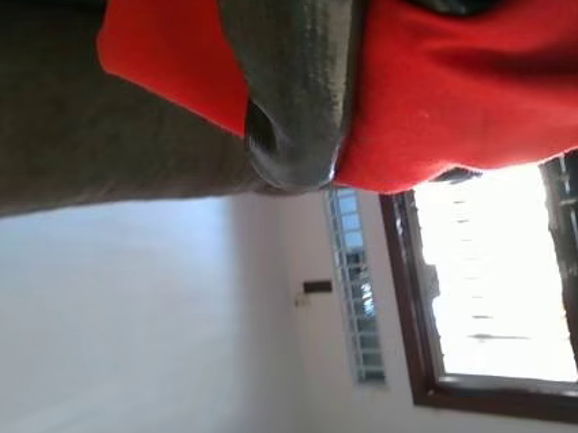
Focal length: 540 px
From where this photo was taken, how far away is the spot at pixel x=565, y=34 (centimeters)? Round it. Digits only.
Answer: 6
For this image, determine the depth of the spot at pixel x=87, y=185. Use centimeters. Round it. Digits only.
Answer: 63
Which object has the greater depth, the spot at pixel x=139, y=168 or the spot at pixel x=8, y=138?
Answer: spot at pixel x=139, y=168
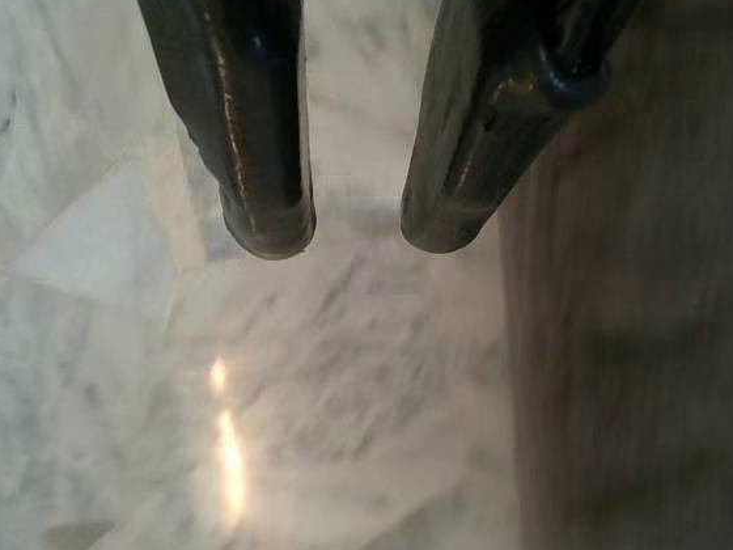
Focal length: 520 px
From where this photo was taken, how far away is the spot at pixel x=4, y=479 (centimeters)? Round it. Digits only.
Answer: 86
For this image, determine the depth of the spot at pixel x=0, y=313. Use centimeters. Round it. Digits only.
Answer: 78
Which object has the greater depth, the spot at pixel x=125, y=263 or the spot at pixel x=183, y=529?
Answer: spot at pixel x=183, y=529
